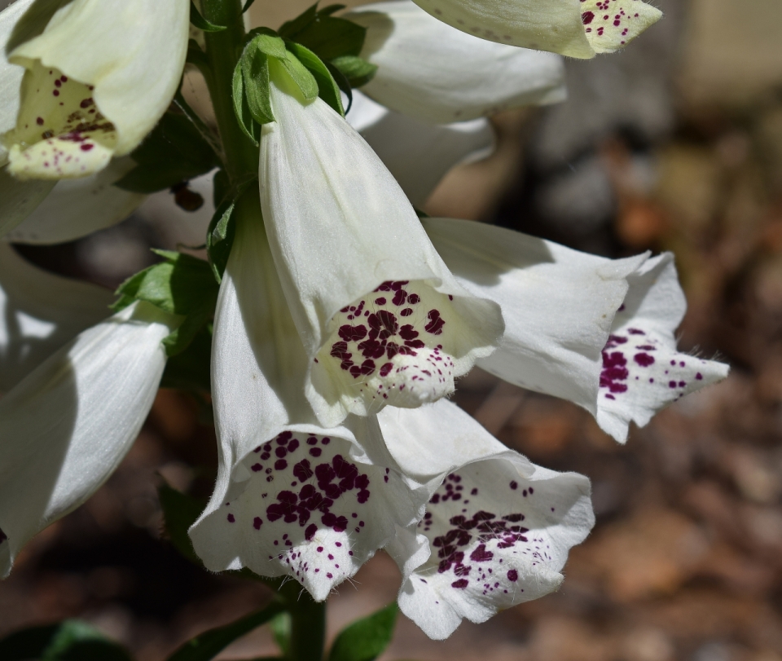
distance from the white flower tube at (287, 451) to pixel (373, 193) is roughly 3.6 centimetres
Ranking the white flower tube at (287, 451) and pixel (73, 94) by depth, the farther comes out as the white flower tube at (287, 451).
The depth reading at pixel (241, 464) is 15.7 centimetres.
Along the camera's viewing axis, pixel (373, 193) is 15.5 centimetres out.
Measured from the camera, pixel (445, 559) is 17.7 centimetres away.
